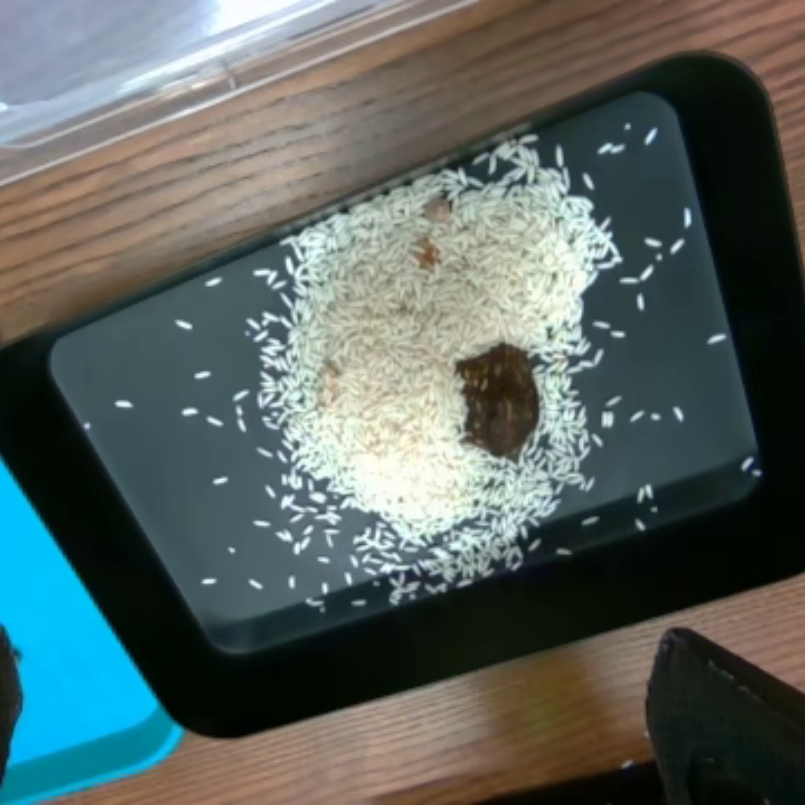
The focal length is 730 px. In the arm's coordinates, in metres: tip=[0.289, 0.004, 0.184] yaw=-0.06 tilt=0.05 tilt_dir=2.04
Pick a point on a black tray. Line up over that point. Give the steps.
Black tray: pixel (115, 466)
Spot straight below the gripper: (345, 300)
Offset right in the image: about -0.096 m
Offset up in the image: about -0.072 m
Image right, in the arm's axes = (cos(yaw), sin(yaw)) = (cos(-0.06), sin(-0.06)) = (0.998, -0.060)
Image up, in the arm's axes = (-sin(yaw), cos(yaw)) = (0.060, 0.998)
Move = offset right * image right + offset up * image up = -0.096 * (0.998, -0.060) + (-0.072) * (0.060, 0.998) = (-0.100, -0.066) m
Goal = tip + move = (0.289, 0.004) + (-0.100, -0.066) = (0.189, -0.062) m
Length of the move = sqrt((-0.100)^2 + (-0.066)^2) = 0.120 m
Lined up before the move (within 0.02 m)? 0.120 >= 0.02, so no
